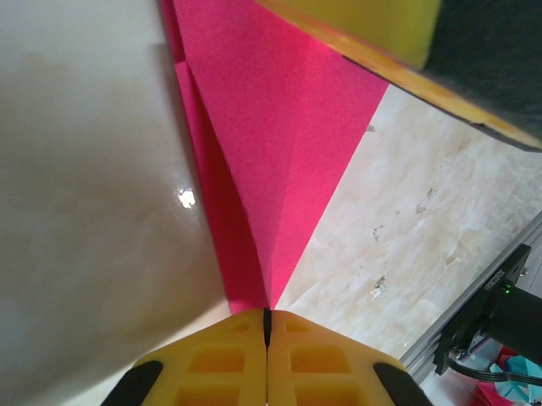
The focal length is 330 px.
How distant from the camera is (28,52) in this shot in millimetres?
52

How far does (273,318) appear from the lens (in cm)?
8.4

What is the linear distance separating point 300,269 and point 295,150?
4.8cm

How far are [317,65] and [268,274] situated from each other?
0.06 metres

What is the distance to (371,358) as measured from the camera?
0.07 m

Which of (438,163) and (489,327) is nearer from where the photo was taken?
(438,163)

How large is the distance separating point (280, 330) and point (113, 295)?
0.131ft

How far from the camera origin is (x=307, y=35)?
8.0cm

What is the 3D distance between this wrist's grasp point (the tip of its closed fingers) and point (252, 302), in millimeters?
12

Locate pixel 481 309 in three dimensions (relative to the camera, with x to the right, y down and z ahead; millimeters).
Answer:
(225, 109, 343)

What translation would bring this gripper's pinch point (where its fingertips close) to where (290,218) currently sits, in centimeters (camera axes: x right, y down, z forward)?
(0.7, -3.0, 1.0)

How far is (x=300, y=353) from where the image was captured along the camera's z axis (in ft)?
0.23

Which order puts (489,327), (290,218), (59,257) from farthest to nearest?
(489,327), (290,218), (59,257)

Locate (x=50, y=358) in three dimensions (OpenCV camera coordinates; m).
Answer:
(-0.048, 0.034, 0.073)

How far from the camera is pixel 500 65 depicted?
38 millimetres

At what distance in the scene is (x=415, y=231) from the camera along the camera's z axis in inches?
6.95

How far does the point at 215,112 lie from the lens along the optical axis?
0.07 metres

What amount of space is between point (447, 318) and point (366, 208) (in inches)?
9.27

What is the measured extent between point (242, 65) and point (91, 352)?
76mm

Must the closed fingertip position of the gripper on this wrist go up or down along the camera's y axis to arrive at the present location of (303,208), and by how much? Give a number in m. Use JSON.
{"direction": "up", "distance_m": 0.033}

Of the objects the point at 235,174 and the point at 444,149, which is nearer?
the point at 235,174

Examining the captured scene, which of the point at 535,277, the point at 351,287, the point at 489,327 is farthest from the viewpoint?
the point at 535,277

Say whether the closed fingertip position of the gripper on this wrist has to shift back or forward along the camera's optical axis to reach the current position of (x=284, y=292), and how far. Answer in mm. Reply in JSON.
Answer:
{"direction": "forward", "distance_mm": 27}

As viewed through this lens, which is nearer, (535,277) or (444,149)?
(444,149)

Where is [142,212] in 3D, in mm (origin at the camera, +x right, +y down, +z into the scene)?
(-27, 2, 74)

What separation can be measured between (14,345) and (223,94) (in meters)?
0.07

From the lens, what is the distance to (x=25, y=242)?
6.2cm
